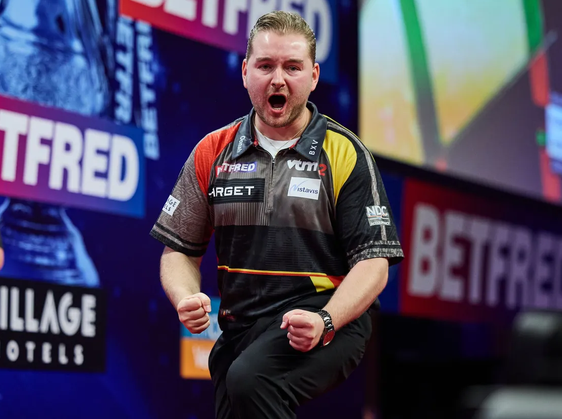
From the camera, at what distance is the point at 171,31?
10.7 meters

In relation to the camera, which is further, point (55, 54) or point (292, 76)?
point (55, 54)

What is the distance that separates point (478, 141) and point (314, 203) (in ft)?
33.8

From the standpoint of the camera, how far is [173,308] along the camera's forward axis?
10734mm

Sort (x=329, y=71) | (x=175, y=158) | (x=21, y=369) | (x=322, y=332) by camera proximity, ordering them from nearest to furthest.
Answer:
(x=322, y=332)
(x=21, y=369)
(x=175, y=158)
(x=329, y=71)

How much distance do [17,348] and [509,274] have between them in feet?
25.9

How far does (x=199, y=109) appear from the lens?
11.1m

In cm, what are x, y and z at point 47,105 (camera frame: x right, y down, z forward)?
(-119, -53, 927)

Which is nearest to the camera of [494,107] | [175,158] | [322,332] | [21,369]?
[322,332]

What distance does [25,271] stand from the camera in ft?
29.2

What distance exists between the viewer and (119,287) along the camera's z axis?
994cm

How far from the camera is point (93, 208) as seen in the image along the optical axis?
9667 millimetres

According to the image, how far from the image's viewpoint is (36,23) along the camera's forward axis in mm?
9256

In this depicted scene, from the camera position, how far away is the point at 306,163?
5.35m

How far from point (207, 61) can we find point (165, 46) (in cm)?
58

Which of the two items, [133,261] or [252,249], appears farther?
[133,261]

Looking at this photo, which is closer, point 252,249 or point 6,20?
point 252,249

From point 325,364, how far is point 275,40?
977 mm

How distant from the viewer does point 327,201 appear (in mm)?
5282

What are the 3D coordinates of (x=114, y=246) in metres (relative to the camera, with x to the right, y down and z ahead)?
(-0.91, 0.20, 9.91)

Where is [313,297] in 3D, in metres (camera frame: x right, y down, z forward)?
(0.09, 0.25, 5.20)

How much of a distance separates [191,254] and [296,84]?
652 mm

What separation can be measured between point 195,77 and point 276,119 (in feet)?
18.7
